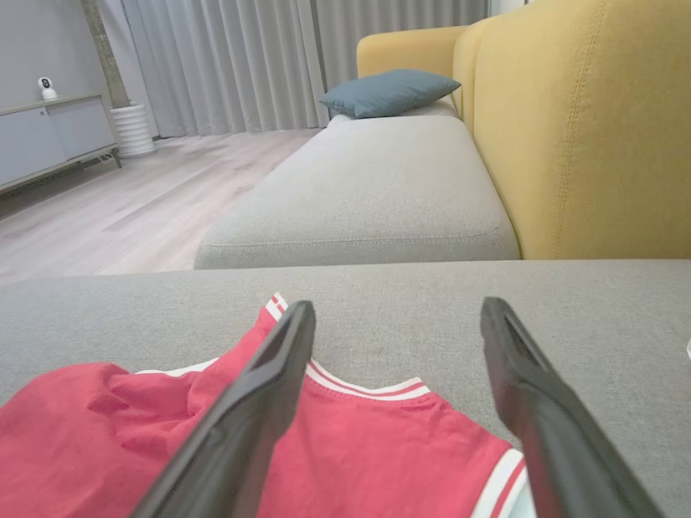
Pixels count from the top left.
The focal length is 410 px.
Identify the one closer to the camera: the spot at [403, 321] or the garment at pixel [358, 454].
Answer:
the garment at pixel [358, 454]
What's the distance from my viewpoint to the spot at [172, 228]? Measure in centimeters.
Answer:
186.0cm
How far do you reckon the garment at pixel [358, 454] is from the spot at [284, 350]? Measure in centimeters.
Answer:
18.4cm
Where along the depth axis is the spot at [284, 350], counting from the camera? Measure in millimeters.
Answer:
92mm
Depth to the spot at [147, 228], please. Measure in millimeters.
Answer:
1896mm
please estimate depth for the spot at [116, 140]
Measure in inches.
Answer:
125.0in
